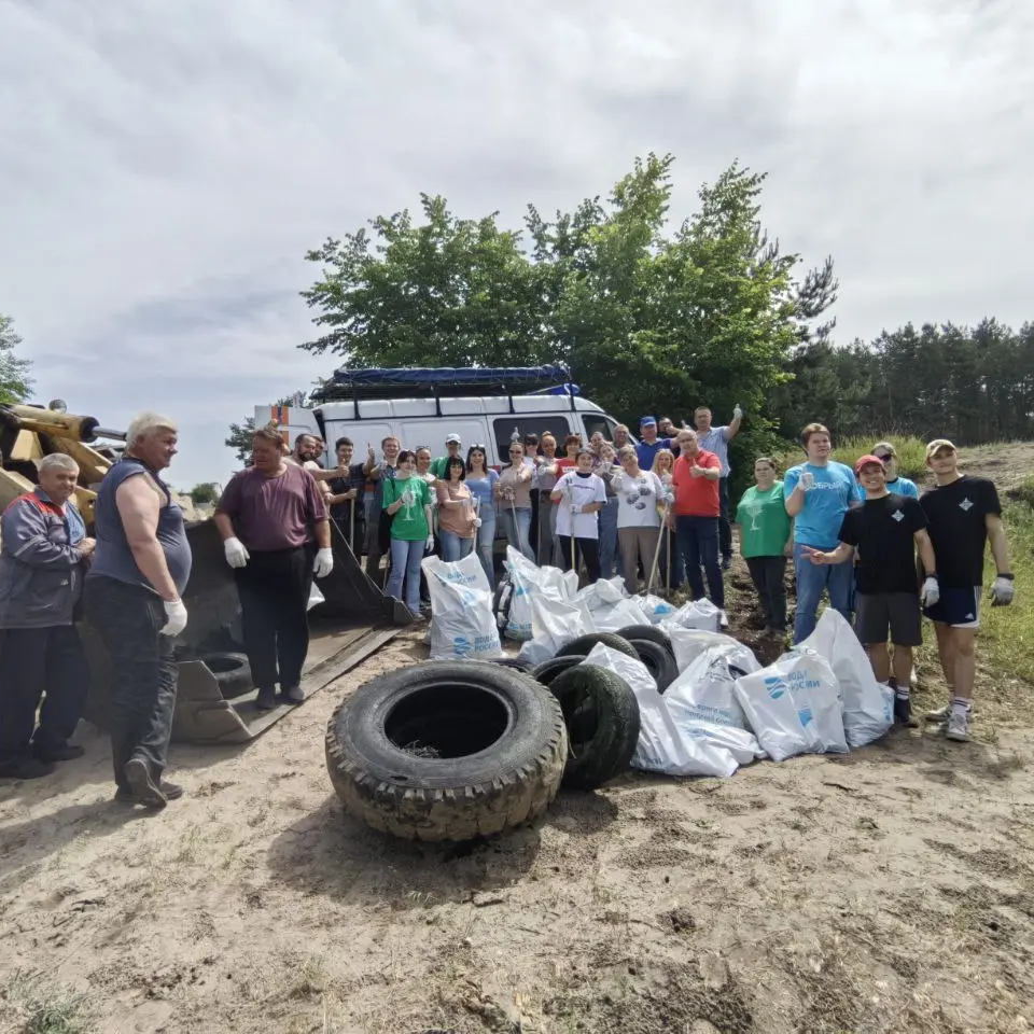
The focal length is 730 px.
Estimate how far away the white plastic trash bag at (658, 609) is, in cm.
587.9
